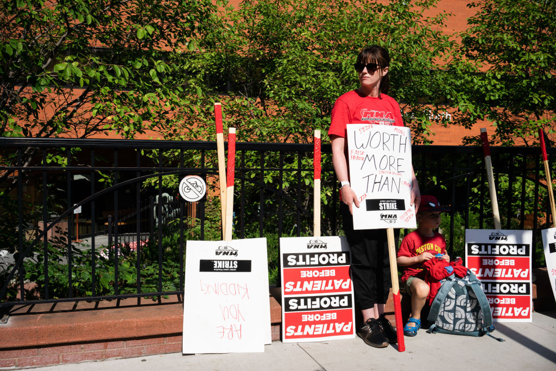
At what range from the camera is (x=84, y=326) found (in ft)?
9.86

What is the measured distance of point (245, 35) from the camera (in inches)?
330

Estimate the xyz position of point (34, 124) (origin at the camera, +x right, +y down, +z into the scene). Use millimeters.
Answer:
(-2714, -678, 4957)

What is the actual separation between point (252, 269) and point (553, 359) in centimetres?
221

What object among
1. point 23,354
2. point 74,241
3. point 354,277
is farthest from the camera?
point 74,241

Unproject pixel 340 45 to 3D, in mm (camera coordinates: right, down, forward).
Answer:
(1017, -2263, 7211)

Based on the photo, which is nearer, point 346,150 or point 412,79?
point 346,150

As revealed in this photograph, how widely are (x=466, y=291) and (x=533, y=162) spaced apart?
7.49m

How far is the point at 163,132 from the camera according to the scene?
19.8ft

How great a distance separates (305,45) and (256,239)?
499cm

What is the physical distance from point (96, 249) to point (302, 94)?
391cm

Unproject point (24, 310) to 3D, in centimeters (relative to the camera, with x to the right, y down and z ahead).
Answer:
(-186, 92, 327)

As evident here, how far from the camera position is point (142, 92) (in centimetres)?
531

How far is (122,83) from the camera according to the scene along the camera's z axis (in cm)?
448

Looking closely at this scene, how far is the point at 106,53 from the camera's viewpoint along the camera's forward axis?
593cm

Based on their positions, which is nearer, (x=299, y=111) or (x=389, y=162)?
(x=389, y=162)

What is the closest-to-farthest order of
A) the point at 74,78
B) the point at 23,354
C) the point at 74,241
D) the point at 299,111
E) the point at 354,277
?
the point at 23,354 < the point at 354,277 < the point at 74,78 < the point at 74,241 < the point at 299,111

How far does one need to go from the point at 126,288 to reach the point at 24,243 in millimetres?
1096

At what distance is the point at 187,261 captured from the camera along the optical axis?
3232mm

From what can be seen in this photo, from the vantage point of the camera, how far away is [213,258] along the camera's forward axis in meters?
3.25

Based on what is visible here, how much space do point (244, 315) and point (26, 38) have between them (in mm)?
4065

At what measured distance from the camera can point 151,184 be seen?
884 cm
